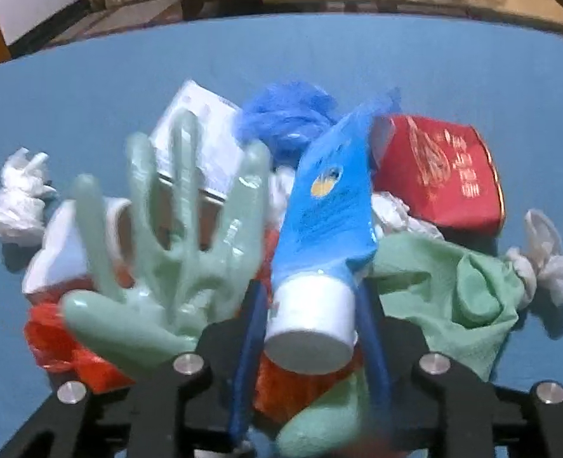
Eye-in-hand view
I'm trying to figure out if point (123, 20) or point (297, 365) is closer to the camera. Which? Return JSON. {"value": "point (297, 365)"}
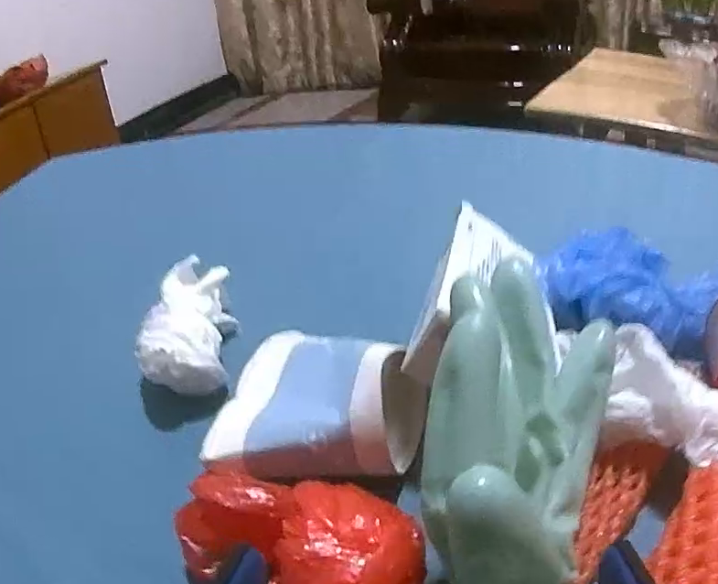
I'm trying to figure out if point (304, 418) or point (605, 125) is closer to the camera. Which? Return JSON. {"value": "point (304, 418)"}
